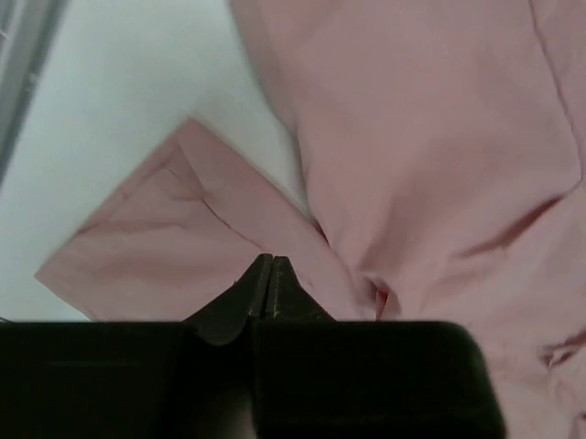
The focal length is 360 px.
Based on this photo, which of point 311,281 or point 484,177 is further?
point 311,281

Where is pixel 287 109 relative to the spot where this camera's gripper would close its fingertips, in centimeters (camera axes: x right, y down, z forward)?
(0.7, -9.8, 10.8)

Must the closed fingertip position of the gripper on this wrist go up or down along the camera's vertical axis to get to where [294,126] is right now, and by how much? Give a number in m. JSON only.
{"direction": "up", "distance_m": 0.087}

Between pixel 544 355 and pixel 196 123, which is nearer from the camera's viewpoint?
pixel 196 123

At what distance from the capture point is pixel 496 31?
229mm

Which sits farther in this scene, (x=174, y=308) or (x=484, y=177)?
(x=174, y=308)

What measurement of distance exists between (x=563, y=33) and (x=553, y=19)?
0.012m

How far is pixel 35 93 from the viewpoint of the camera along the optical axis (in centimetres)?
25.7

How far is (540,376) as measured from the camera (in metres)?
0.389

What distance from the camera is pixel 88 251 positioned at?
1.069ft

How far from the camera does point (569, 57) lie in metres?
0.235

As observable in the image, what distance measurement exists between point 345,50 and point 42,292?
0.354 meters

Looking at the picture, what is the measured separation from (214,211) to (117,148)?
0.292 feet

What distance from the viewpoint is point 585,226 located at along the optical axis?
29.8cm

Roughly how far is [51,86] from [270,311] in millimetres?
263

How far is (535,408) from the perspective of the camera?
0.417 m

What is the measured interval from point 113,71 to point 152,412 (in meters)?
0.272

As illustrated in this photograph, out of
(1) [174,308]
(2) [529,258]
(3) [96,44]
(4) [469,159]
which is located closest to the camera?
(3) [96,44]

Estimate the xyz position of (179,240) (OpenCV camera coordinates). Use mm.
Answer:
(-94, 16, 317)

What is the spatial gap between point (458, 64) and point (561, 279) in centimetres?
22.5

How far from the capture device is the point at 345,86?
249mm

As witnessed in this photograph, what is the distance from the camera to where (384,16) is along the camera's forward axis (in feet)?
0.745

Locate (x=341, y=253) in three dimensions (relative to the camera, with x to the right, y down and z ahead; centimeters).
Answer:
(4.8, 2.7, 31.8)

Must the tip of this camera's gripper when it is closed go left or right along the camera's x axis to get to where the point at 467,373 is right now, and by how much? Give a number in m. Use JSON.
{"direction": "right", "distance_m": 0.021}

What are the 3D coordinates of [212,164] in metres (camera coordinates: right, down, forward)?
(-0.057, -0.046, 0.281)

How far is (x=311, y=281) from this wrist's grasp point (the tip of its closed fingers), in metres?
0.183

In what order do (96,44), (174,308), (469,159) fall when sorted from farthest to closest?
(174,308) → (469,159) → (96,44)
